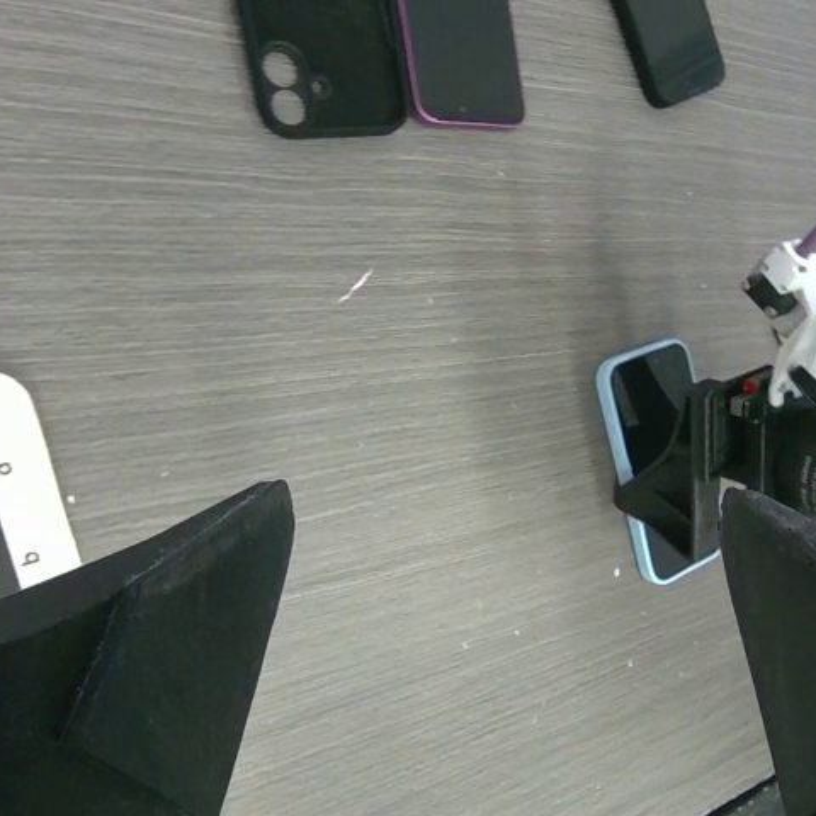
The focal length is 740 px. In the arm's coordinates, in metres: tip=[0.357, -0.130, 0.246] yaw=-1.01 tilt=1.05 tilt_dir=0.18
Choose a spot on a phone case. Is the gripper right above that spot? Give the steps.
Phone case: at (334, 34)
Spot straight below the gripper: (237, 475)
Gap right in the image ≈ 0.037 m
Gap up in the image ≈ 0.217 m
Image right, in the arm's axes = (cos(yaw), sin(yaw)) = (cos(-1.01), sin(-1.01)) = (0.532, -0.847)
Image up, in the arm's axes = (-sin(yaw), cos(yaw)) = (0.847, 0.532)
Move = gap right × image right + gap up × image up = 0.037 × (0.532, -0.847) + 0.217 × (0.847, 0.532) = (0.203, 0.084) m
New position = tip + move = (0.357, -0.130) + (0.203, 0.084) = (0.560, -0.046) m
Distance to move = √(0.203² + 0.084²) = 0.220 m
Lined up (within 0.02 m)? 0.220 ≥ 0.02, so no
